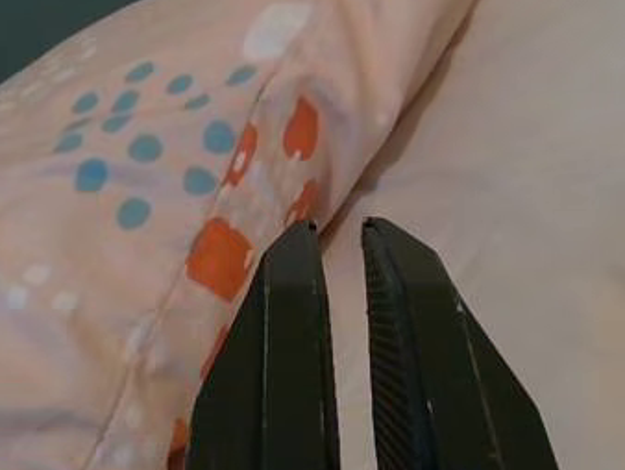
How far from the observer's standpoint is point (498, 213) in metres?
0.273

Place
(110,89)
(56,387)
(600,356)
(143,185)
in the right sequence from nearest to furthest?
(600,356), (56,387), (143,185), (110,89)

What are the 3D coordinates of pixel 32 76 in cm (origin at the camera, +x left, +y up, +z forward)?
(14.7, 8.3, 38.0)

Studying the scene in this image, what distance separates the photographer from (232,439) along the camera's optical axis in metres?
0.073

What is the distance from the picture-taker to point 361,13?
0.363 metres

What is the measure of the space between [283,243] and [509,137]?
222 millimetres

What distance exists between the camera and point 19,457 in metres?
0.232

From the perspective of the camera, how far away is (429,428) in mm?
73

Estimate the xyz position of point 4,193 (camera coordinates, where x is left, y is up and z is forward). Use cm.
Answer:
(12.0, 1.6, 28.7)

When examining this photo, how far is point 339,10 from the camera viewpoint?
0.356 meters

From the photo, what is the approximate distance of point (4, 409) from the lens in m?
0.236

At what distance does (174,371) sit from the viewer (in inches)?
10.46

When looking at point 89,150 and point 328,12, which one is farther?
point 328,12

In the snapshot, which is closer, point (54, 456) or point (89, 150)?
point (54, 456)

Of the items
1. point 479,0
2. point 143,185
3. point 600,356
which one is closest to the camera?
point 600,356

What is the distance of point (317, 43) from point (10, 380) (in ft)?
0.641

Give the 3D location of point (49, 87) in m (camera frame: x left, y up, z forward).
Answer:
(0.127, 0.071, 0.350)

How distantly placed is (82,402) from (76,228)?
63mm

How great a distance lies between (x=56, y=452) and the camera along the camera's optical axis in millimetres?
238

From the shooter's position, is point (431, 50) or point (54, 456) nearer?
point (54, 456)

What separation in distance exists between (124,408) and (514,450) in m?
0.199

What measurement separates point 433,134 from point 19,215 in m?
0.179

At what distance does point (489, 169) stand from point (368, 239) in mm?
201
